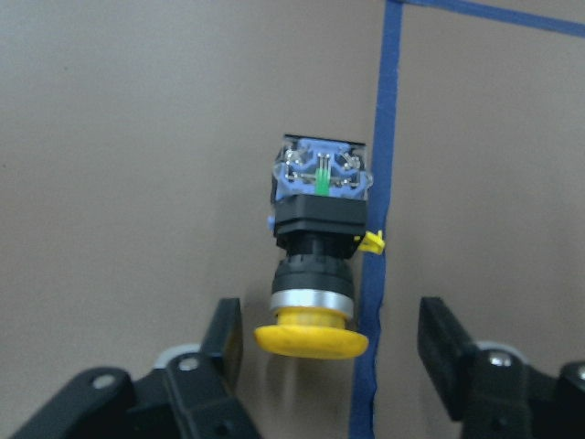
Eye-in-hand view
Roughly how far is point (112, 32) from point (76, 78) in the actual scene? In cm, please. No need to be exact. Somewhere around 3 centimetres.
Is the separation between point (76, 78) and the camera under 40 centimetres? Yes.
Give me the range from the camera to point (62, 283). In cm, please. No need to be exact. About 16 centimetres.
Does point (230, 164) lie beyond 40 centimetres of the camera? No.
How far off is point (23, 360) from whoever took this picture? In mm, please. Roughly 151 millimetres from the viewpoint.
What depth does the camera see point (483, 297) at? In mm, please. Looks like 176 millimetres.
